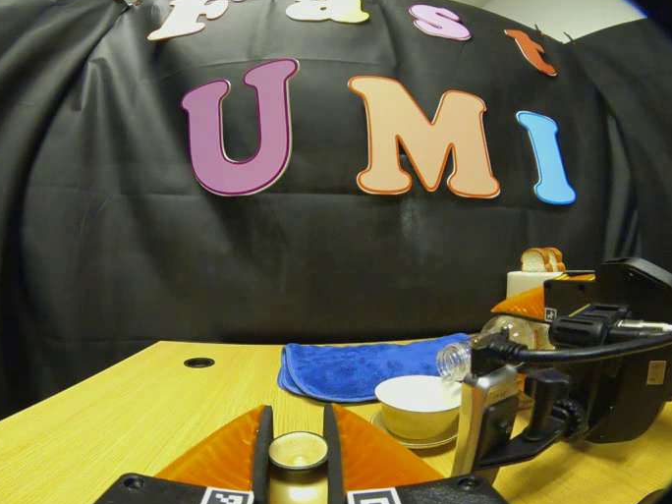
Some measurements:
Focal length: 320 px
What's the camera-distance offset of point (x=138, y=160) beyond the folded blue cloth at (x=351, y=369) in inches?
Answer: 7.1in
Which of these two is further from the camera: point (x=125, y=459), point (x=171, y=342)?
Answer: point (x=171, y=342)
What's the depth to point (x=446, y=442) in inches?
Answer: 8.5in
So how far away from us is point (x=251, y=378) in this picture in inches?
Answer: 16.0in
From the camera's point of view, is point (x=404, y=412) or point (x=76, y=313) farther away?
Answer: point (x=76, y=313)
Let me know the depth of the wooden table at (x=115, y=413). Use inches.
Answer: 9.2in
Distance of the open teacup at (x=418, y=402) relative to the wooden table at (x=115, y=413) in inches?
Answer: 12.3in
